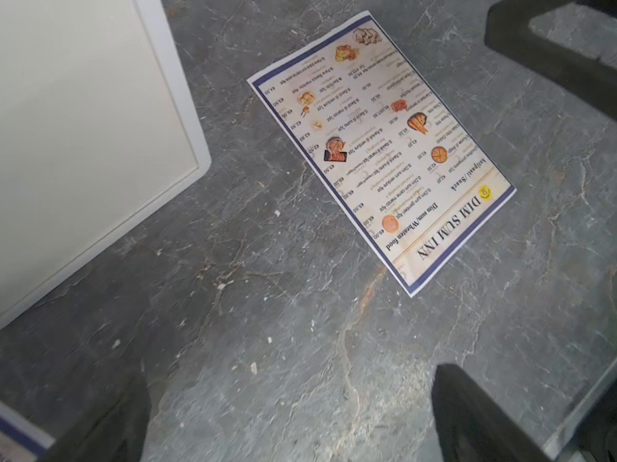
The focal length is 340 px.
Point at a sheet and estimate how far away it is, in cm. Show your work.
Pixel: (410, 177)
Edges: (306, 46), (463, 243)
Size in pixels = sqrt((463 - 306)^2 + (243 - 46)^2) = 252 px
True size ≈ 20.9 cm
Depth = focal length * true size / size in pixels = 340 * 20.9 / 252 = 28.2 cm
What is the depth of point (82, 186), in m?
0.182
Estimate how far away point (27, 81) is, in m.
0.125
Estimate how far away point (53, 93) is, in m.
0.135
